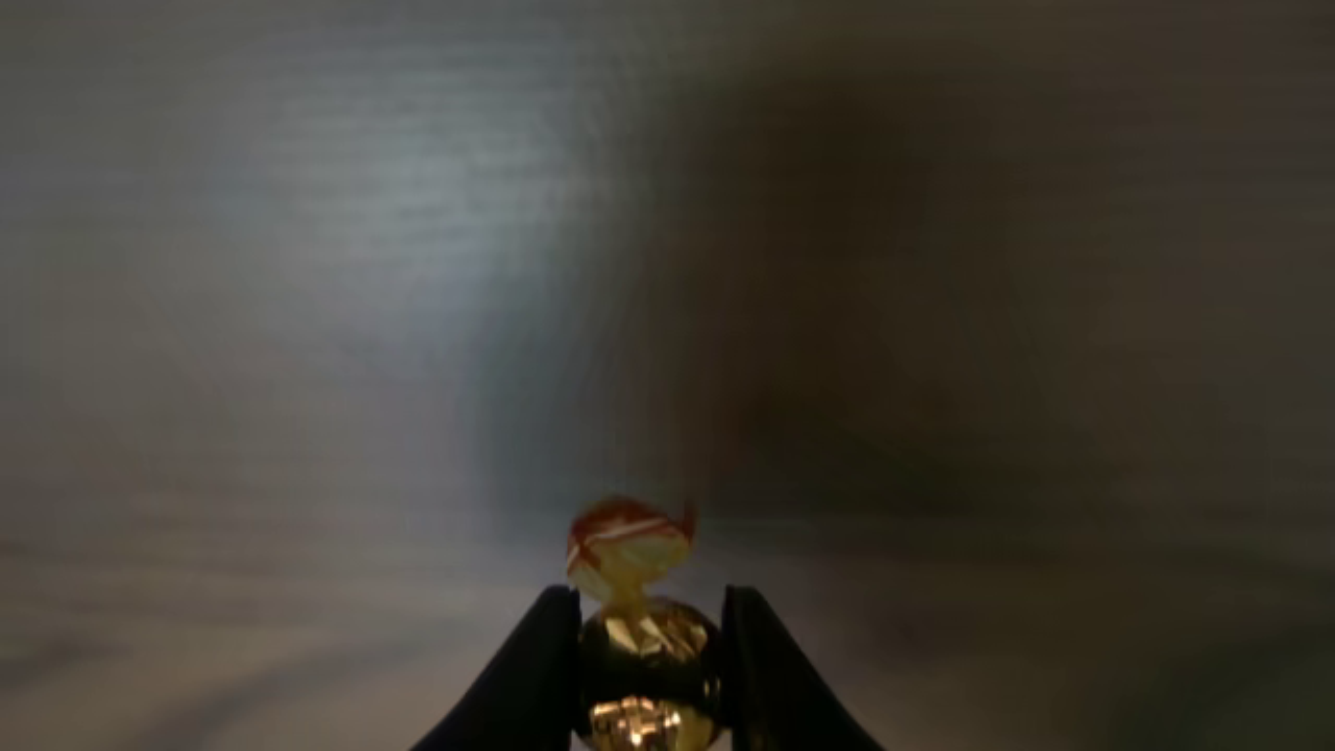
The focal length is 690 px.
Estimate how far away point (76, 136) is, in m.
0.121
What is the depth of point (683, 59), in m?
0.119
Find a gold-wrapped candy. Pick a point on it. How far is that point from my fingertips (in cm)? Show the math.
Where the fingertips would meet: pixel (666, 592), depth ≈ 9.9 cm
Gold-wrapped candy: pixel (651, 645), depth ≈ 7.7 cm
Ahead = object depth − fingertip depth = 7.7 − 9.9 = -2.2 cm
Right of the fingertips ≈ -0.2 cm
Down from the fingertips ≈ -0.1 cm
Total distance = √(ahead² + right² + down²) = √((-2.2)² + (-0.2)² + (-0.1)²) = 2.2 cm
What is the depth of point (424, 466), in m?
0.138
